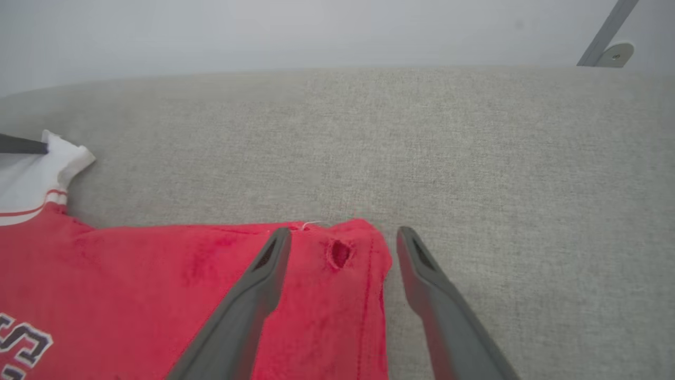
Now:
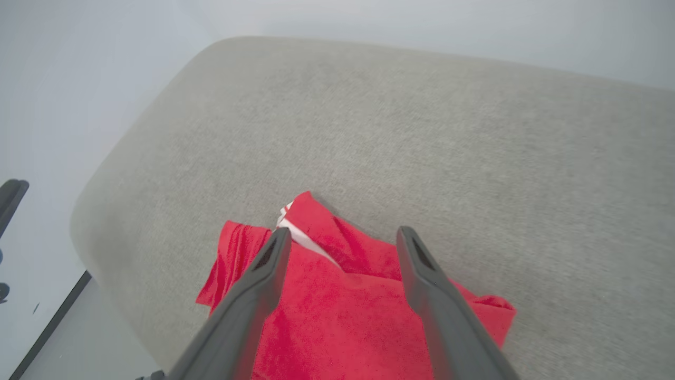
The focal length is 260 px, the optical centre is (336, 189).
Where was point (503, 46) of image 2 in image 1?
[304, 53]
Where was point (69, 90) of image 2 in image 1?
out of view
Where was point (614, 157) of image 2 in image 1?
[382, 142]
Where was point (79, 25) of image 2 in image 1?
out of view
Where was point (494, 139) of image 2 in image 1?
[266, 154]
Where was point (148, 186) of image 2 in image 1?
out of view
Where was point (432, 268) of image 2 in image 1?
on the gripper
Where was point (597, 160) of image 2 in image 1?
[366, 150]
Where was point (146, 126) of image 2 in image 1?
out of view
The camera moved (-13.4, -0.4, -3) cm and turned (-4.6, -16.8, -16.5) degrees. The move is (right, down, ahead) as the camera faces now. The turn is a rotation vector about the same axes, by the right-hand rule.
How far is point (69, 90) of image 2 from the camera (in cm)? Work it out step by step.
Same point in image 1: out of view, so can't triangulate
Depth ≈ 62.0 cm
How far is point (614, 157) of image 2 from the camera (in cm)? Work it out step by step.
Same point in image 1: (382, 142)
Lens distortion: too large to triangulate
Depth ≈ 21.2 cm
